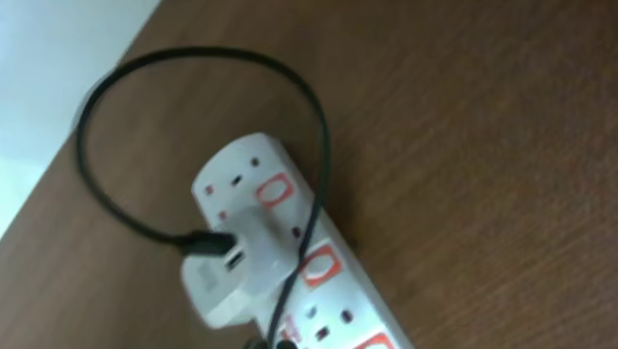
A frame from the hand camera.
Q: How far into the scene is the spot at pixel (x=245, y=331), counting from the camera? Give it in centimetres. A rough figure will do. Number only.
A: 29
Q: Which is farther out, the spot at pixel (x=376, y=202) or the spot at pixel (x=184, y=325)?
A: spot at pixel (x=184, y=325)
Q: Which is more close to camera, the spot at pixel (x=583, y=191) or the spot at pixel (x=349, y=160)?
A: spot at pixel (x=583, y=191)
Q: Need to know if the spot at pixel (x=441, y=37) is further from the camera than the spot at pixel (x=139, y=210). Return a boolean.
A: false
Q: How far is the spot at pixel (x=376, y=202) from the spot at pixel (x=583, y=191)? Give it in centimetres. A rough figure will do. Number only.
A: 10
